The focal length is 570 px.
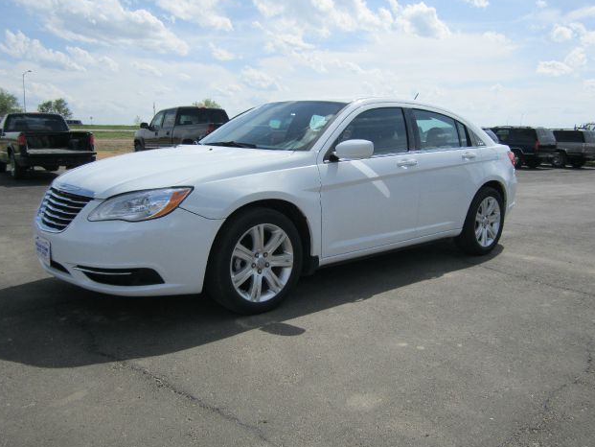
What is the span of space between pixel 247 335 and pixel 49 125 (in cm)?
1393

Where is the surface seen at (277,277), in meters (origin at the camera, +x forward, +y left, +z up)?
(4.38, 0.15, -0.42)

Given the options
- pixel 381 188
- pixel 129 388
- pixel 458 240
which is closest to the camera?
pixel 129 388

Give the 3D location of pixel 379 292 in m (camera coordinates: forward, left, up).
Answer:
(4.94, -0.72, -0.59)

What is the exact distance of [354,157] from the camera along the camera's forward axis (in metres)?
4.56

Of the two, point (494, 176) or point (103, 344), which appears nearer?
point (103, 344)

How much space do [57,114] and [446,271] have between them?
13857mm

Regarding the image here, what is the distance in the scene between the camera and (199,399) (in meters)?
2.99

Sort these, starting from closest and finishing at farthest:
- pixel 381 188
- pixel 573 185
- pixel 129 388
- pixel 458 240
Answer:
pixel 129 388 → pixel 381 188 → pixel 458 240 → pixel 573 185

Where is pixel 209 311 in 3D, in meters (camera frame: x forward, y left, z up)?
(4.34, 0.67, -0.67)

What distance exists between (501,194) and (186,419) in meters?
4.85

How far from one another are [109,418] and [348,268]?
3.32 metres

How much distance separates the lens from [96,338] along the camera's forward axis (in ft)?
12.4

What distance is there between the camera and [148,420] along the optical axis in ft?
9.09

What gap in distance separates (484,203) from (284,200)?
2.85 meters

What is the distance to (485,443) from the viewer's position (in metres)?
2.65

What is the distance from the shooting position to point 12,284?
4.92m

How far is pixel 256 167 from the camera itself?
13.8 ft

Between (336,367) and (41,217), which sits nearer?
(336,367)

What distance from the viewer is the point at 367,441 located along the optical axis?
104 inches

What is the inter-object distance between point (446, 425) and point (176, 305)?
238 centimetres

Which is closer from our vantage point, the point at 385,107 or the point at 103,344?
the point at 103,344

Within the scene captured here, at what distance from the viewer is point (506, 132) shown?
25095mm
